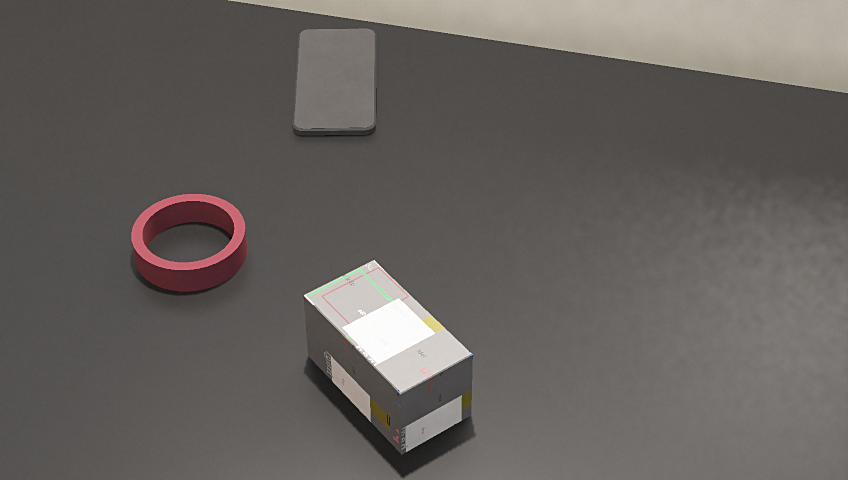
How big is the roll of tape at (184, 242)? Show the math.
Real span ≈ 9.2 cm
Endpoints: (133, 249), (245, 235)
Span in pixels = √((245 − 133)² + (249 − 235)²) = 113 px
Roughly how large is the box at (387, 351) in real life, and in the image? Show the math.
Real span ≈ 14.5 cm
Endpoints: (324, 285), (455, 423)
Span in pixels = √((455 − 324)² + (423 − 285)²) = 190 px
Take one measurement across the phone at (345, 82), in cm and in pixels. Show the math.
Real span ≈ 7.5 cm
Endpoints: (295, 81), (375, 83)
Span in pixels = √((375 − 295)² + (83 − 81)²) = 80 px
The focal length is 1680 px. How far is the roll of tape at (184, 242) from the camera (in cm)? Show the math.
Distance from the camera = focal length × real span / span in pixels = 1680 × 9.2 / 113 = 136.8 cm
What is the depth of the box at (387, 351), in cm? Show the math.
Distance from the camera = focal length × real span / span in pixels = 1680 × 14.5 / 190 = 128.2 cm
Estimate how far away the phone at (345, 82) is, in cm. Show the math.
Distance from the camera = focal length × real span / span in pixels = 1680 × 7.5 / 80 = 157.5 cm
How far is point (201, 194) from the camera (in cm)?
142.1
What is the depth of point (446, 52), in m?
1.610
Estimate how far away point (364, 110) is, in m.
1.531
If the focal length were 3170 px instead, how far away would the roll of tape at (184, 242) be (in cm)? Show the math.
Distance from the camera = focal length × real span / span in pixels = 3170 × 9.2 / 113 = 258.1 cm
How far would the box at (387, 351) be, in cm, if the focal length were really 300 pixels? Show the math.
Distance from the camera = focal length × real span / span in pixels = 300 × 14.5 / 190 = 22.9 cm
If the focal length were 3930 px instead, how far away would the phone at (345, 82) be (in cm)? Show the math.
Distance from the camera = focal length × real span / span in pixels = 3930 × 7.5 / 80 = 368.4 cm
